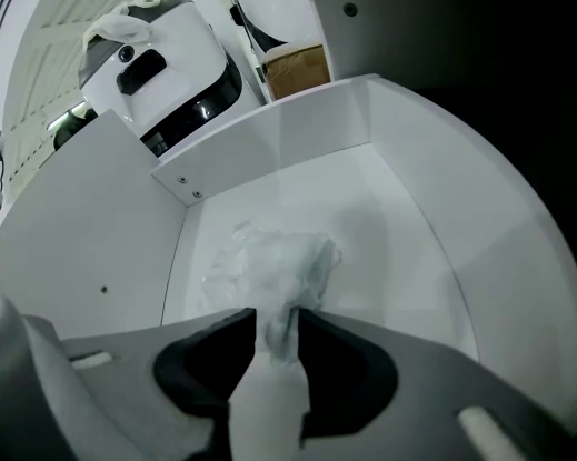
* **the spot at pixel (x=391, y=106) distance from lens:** 11 centimetres
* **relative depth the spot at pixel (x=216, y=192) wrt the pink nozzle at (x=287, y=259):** not in view
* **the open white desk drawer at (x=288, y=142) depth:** 19 centimetres
